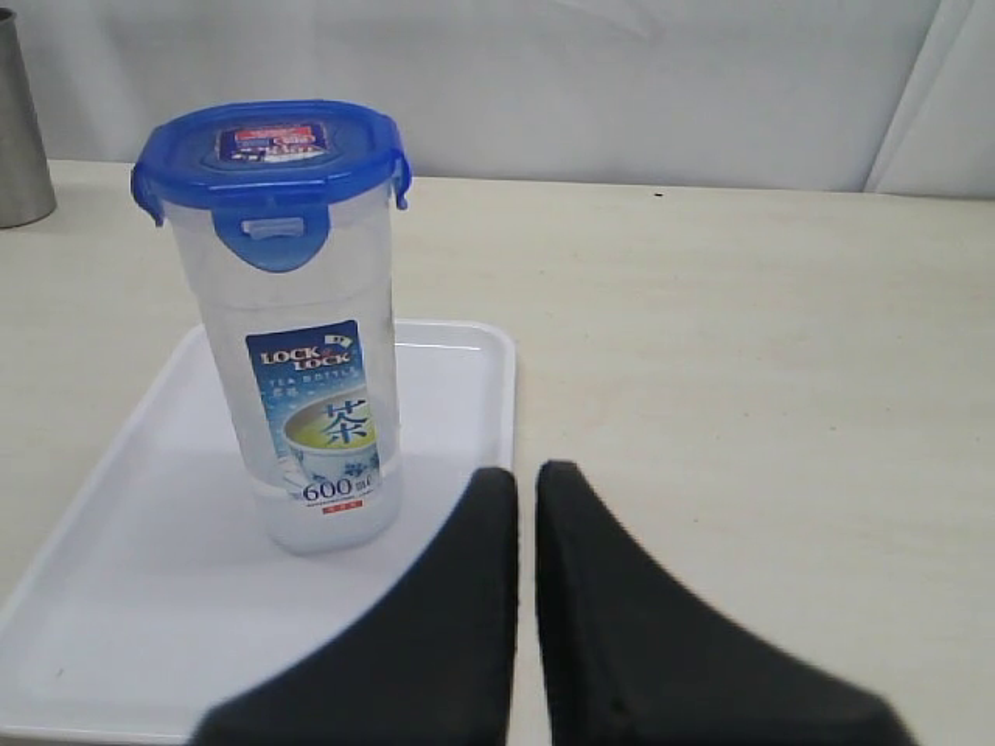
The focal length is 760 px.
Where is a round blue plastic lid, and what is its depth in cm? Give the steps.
Location: (271, 154)
Edge pixels: (134, 168), (402, 149)
Size in the image = sqrt((402 - 134)^2 + (168 - 149)^2) = 269 px
True size: about 8.3 cm
Depth = focal length * true size / size in the image = 760 * 8.3 / 269 = 23.4 cm
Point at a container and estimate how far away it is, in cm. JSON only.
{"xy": [271, 190], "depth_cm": 22.7}
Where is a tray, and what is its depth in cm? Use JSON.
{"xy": [157, 605], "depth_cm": 31.6}
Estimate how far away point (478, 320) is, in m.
0.495
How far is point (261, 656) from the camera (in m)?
0.298
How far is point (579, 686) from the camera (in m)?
0.068
